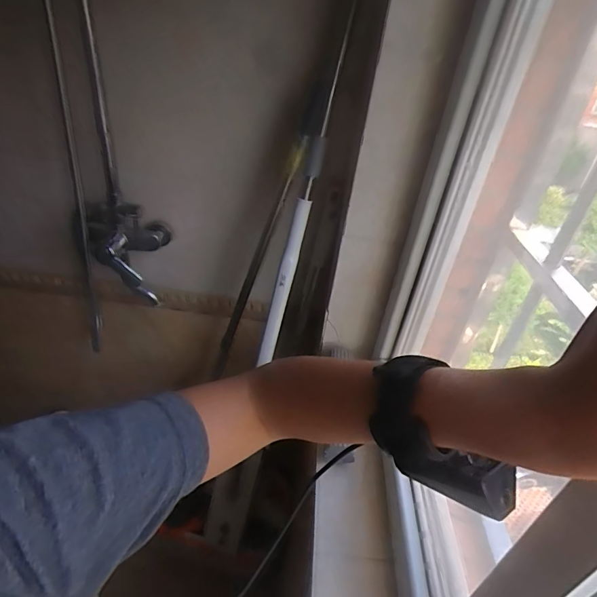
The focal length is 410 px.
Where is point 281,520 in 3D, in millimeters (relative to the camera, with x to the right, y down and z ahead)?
(-48, 612, 1125)

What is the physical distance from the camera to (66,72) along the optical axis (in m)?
0.841

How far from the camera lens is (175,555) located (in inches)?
45.77

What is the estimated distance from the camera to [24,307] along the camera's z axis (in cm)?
111.0

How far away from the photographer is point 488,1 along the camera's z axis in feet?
1.601

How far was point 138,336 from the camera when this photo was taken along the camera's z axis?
1151 mm

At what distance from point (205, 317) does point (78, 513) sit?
0.915 meters

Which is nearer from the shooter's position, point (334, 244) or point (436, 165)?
point (436, 165)

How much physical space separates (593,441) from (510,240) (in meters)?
0.671

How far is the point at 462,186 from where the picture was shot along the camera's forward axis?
59.9 cm

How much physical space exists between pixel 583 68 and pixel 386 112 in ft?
0.880

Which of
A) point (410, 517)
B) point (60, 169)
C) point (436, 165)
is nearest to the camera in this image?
point (410, 517)

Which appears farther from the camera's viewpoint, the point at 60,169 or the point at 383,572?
the point at 60,169

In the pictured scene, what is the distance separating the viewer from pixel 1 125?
2.883 feet

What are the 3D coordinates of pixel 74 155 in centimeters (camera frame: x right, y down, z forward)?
(-50.7, -32.3, 92.3)

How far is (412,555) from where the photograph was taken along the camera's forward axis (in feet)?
1.711

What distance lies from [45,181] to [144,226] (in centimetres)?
23.4

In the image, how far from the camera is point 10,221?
982 mm

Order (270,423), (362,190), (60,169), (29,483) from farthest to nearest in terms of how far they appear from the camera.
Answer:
1. (60,169)
2. (362,190)
3. (270,423)
4. (29,483)

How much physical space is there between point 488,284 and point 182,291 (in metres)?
0.724

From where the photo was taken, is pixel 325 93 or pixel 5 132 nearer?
pixel 325 93

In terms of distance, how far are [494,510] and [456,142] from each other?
0.503m

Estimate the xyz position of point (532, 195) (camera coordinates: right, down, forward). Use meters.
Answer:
(0.388, -0.171, 0.675)
